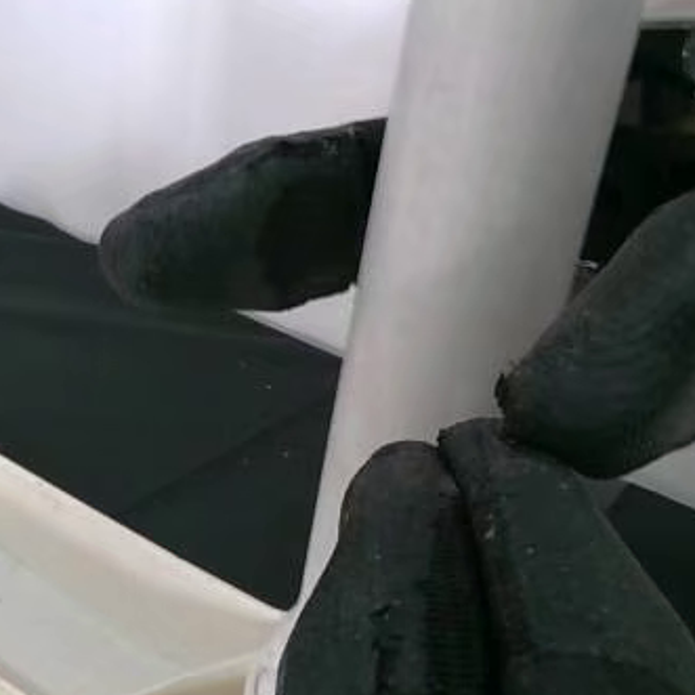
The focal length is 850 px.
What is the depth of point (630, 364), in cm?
8.9
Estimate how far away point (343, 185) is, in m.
0.15
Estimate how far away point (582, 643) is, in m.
0.06
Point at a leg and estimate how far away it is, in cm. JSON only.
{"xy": [492, 141], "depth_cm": 12.3}
